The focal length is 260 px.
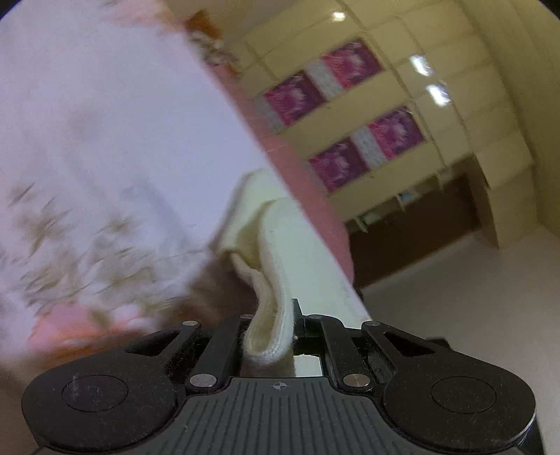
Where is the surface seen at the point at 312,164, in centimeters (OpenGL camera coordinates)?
(29.4, 78.1, -238.1)

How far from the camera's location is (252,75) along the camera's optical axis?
2016mm

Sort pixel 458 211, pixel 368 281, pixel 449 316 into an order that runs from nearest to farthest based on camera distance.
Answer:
pixel 449 316 < pixel 458 211 < pixel 368 281

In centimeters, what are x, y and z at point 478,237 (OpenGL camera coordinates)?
(263.2, 12.5, -277.4)

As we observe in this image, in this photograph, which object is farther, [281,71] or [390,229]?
[390,229]

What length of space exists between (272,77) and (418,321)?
9.625 ft

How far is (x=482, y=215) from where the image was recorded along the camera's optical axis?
256.2 cm

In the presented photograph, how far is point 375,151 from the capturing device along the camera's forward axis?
7.290 feet

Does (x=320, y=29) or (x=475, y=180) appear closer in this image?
(x=320, y=29)

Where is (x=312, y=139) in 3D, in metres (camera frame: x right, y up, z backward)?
(0.280, 0.993, -2.260)

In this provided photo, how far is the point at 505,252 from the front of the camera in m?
2.307

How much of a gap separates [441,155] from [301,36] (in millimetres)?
1716

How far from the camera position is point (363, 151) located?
7.372 ft

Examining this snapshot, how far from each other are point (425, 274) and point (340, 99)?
2368mm

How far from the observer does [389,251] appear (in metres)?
3.187

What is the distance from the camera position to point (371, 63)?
180.7 cm

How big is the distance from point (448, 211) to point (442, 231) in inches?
11.14

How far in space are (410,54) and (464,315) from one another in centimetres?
263.1

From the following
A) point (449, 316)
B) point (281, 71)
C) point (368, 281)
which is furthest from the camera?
point (368, 281)

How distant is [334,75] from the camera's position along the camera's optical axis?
6.333 feet

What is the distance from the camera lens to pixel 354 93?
6.515ft

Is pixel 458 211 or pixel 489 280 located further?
pixel 458 211

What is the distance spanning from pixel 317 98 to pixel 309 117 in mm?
199
